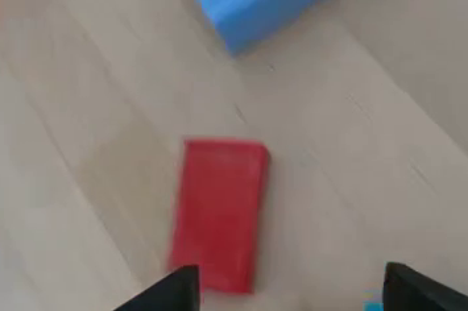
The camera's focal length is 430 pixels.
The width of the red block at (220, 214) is 3.4 centimeters.
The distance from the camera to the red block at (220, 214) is 17.1 centimeters.
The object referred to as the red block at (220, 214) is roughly 6.1 centimeters long.
